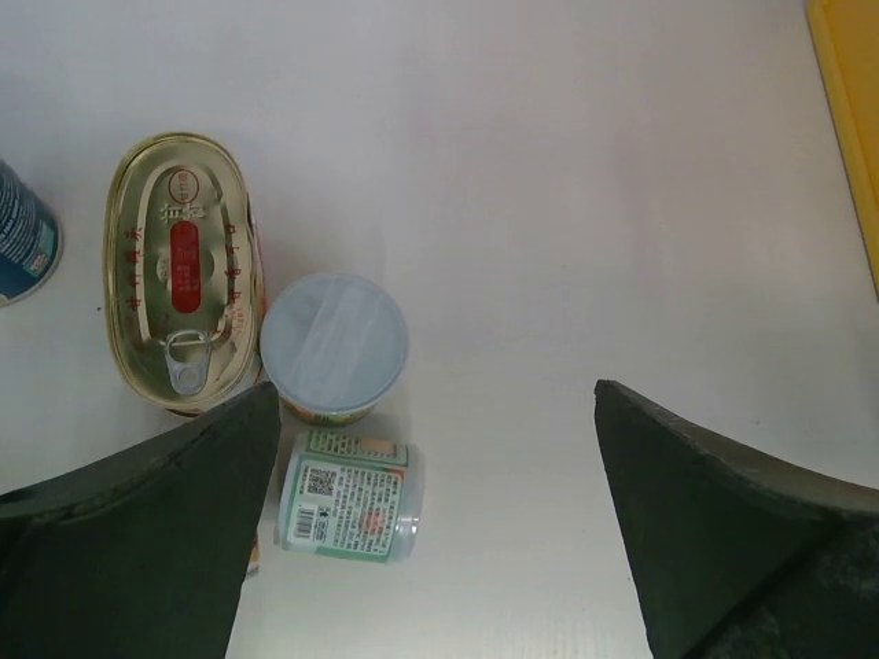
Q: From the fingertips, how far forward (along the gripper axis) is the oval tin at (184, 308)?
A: 9.7 cm more.
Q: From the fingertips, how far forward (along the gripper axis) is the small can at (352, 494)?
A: 2.9 cm more.
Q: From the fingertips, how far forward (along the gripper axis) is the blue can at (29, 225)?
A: 15.5 cm more.
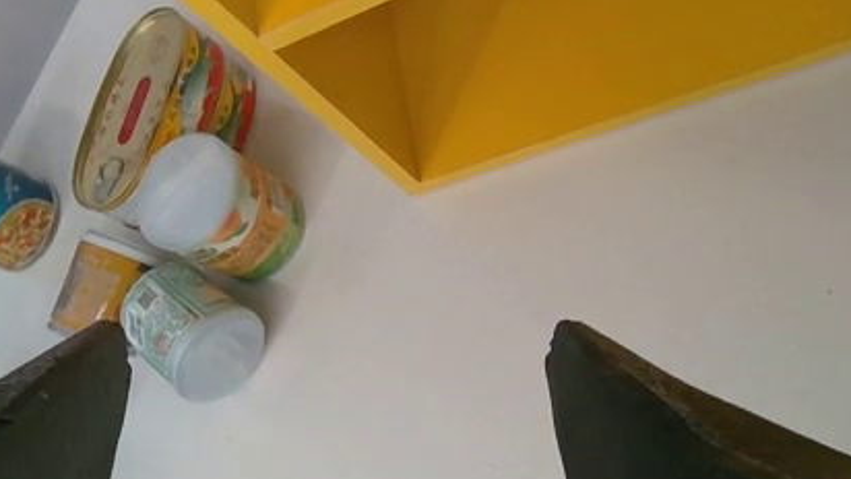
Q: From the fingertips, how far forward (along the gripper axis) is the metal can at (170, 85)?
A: 33.6 cm more.
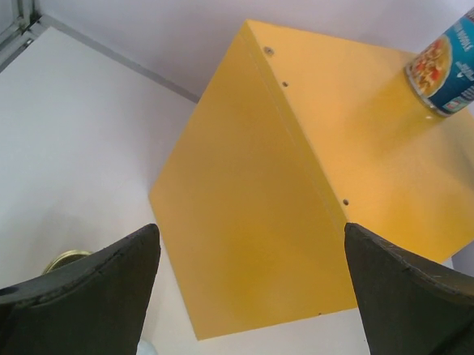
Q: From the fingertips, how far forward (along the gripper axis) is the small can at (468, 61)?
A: 22.8 cm more.
